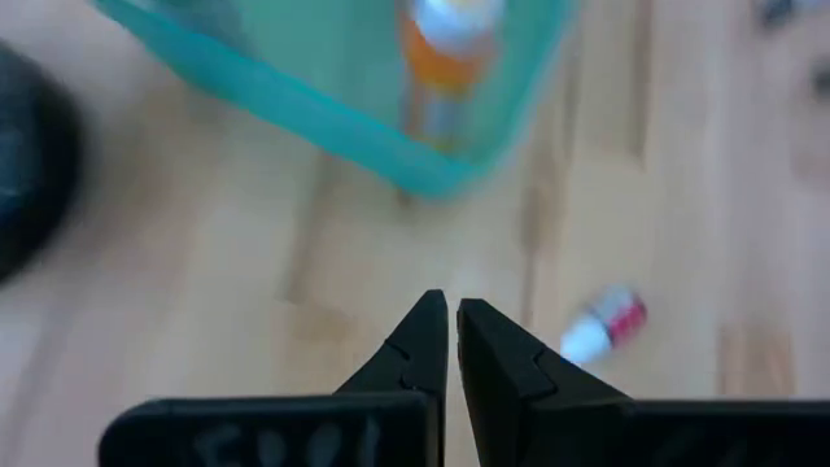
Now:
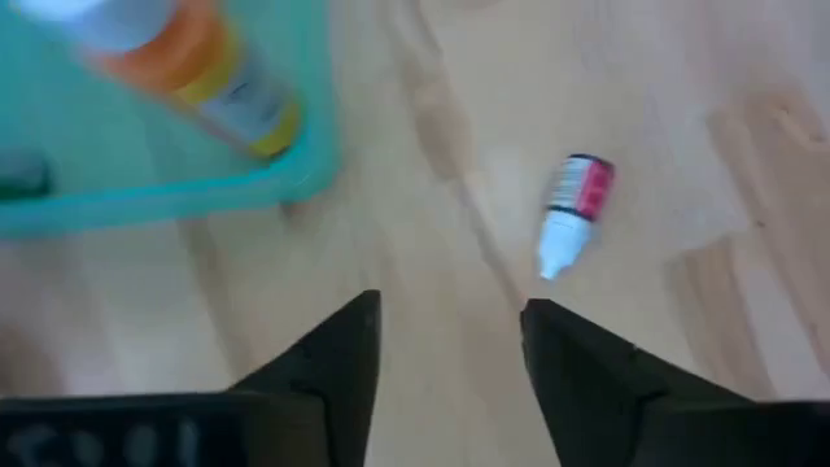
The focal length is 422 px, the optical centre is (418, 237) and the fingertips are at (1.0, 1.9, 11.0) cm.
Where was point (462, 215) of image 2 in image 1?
[521, 284]
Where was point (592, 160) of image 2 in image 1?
[634, 298]
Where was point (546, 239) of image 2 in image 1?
[574, 331]
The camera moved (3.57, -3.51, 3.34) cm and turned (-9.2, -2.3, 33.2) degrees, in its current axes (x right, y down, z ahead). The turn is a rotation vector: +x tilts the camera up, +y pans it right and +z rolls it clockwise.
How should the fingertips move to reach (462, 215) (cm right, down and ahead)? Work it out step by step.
Match in image 1: (521, 284)
Lens distortion: small
Corrected for the turn = (521, 284) rotated by (9.2, 2.3, -33.2) degrees = (529, 150)
Disparity in x = 529 - 462 = 67 px
Pixels from centre = 529 - 418 = 111 px
Depth = (focal length * move right - pixels from centre * move ahead) / disparity = (422 * 3.57 - 111 * 3.34) / 67 = (1506.54 - 370.74) / 67 = 1135.8 / 67 = 17.0 cm
Right of the camera = (x - centre x) * depth / focal length = (462 - 418) * 17.0 / 422 = 1.8 cm
Down from the camera = (y - centre y) * depth / focal length = (215 - 237) * 17.0 / 422 = -0.9 cm
Offset = (right, down, depth) - fingertips = (1.8, -0.9, 17.0) - (1.0, 1.9, 11.0) = (0.8, -2.8, 6.0) cm
Between the fingers? no
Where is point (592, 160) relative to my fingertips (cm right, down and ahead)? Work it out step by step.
Match in image 1: (634, 298)
Lens distortion: small
Corrected for the turn = (634, 298) rotated by (9.2, 2.3, -33.2) degrees = (637, 97)
Disparity in y = 97 - 160 = -63 px
Pixels from centre = 97 - 237 = -140 px
Depth = (focal length * move down - pixels from centre * move ahead) / disparity = (422 * (-3.51) - (-140) * 3.34) / (-63) = (-1481.22 - (-467.6)) / (-63) = -1013.62 / (-63) = 16.1 cm
Right of the camera = (x - centre x) * depth / focal length = (592 - 418) * 16.1 / 422 = 6.6 cm
Down from the camera = (y - centre y) * depth / focal length = (160 - 237) * 16.1 / 422 = -2.9 cm
Offset = (right, down, depth) - fingertips = (6.6, -2.9, 16.1) - (1.0, 1.9, 11.0) = (5.6, -4.8, 5.1) cm
Between the fingers? no
